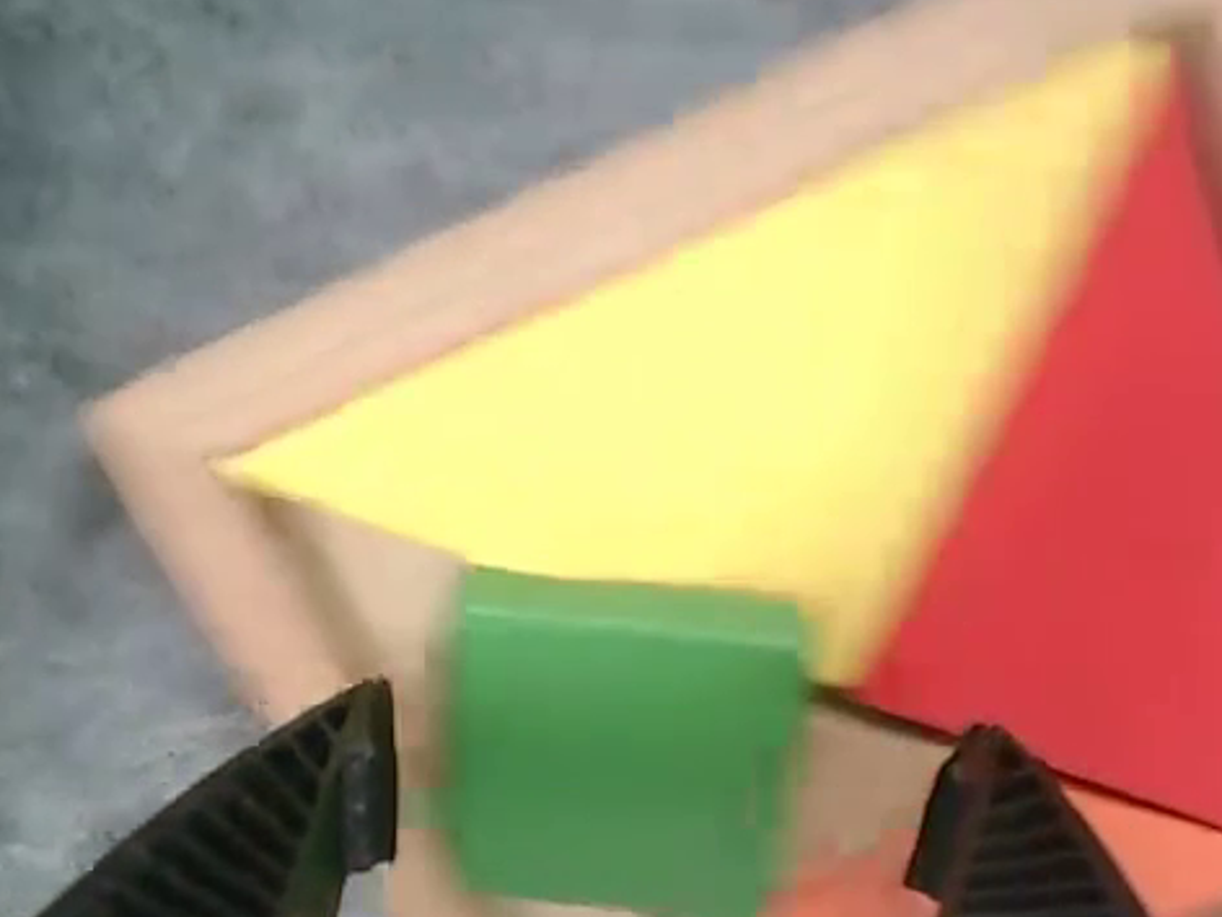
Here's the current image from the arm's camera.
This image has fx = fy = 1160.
Would a robot that believes the green square is further left than the red triangle near [1114, 514] in this view be mistaken?
a: yes b: no
b
Someone named the side of the green square that the red triangle near [1114, 514] is on and got it right. Which side did they name, right or left?
a: left b: right
b
Suppose the image is a map with north at the top. Is the yellow triangle near [752, 439] north of the green square?
a: no b: yes
b
